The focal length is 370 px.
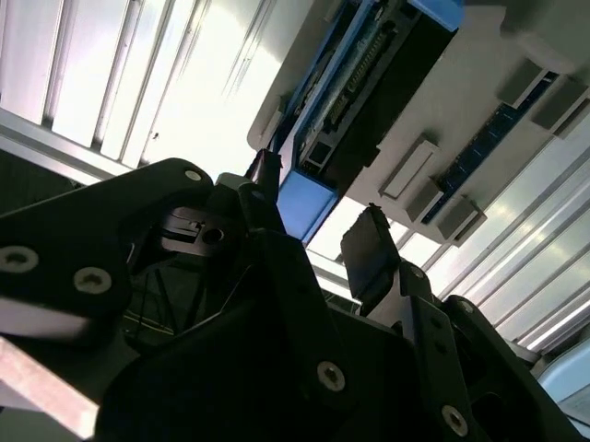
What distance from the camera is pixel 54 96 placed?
11.08 inches

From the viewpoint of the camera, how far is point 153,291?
1.27 meters

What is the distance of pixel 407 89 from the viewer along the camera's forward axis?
12.6 centimetres

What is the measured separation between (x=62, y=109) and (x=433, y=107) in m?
0.29

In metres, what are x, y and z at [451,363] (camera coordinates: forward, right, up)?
(0.081, 0.035, -0.032)

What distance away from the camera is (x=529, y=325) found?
0.40 m

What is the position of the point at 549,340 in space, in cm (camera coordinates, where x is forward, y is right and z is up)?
(41.1, 29.2, -13.8)

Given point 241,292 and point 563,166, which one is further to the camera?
point 563,166

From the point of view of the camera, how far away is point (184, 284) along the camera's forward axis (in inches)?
54.32

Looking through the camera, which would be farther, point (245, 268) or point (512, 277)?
point (512, 277)

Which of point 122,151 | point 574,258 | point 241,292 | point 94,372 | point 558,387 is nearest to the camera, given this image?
point 94,372

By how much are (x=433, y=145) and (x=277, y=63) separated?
131 millimetres

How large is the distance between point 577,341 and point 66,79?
0.55 meters

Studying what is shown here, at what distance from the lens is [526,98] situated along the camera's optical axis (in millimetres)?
249

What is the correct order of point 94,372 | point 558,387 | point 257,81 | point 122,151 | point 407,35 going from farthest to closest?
point 558,387 > point 122,151 > point 257,81 > point 407,35 > point 94,372

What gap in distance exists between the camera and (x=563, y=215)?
328 millimetres

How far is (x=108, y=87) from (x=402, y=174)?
0.24m

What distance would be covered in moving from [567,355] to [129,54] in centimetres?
50.4

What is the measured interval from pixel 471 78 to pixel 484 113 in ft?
0.10

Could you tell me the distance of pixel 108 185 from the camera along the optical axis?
0.09 meters

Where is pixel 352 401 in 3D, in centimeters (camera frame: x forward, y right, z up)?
(6.1, 1.0, -3.0)

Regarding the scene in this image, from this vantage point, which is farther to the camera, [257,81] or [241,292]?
[257,81]

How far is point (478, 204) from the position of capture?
0.32 m
